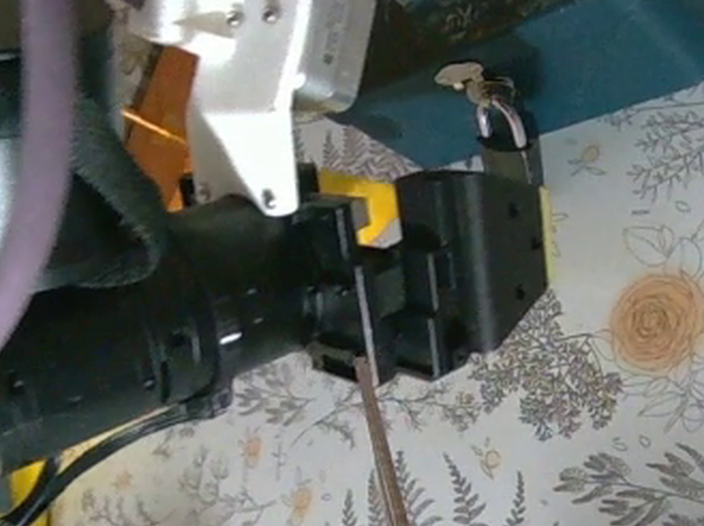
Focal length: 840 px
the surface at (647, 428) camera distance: 30.2 centimetres.
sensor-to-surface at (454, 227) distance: 26.0 centimetres.
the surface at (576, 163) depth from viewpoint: 37.2 centimetres.
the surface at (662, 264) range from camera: 32.1 centimetres.
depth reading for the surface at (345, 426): 42.8 centimetres.
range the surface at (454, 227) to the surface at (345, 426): 19.6 centimetres.
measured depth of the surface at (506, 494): 33.9 centimetres.
